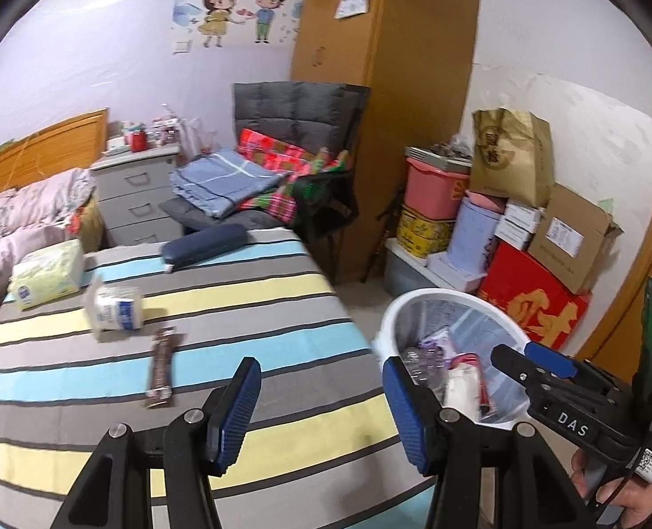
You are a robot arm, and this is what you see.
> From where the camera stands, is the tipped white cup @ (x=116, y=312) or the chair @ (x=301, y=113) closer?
tipped white cup
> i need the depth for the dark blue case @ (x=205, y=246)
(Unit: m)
0.388
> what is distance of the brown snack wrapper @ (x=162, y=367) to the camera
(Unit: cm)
21.6
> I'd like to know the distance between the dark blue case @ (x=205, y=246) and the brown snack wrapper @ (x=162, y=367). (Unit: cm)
21.4
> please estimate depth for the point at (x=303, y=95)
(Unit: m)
0.713
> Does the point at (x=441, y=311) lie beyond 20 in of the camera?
No
